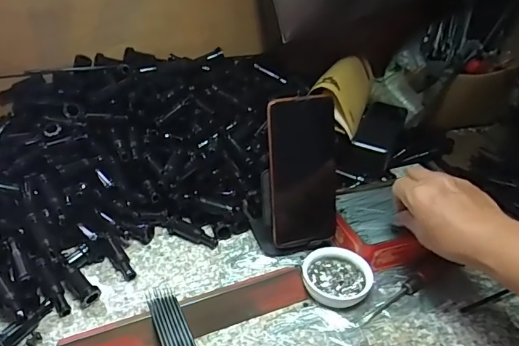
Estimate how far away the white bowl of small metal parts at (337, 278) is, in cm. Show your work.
Endpoints: (301, 277), (374, 277)
True span ≈ 7.9 cm
Apparent span = 374 - 301 = 73 px
Focal length ≈ 450 px
Depth = focal length × true span / apparent span = 450 × 7.9 / 73 = 48.7 cm
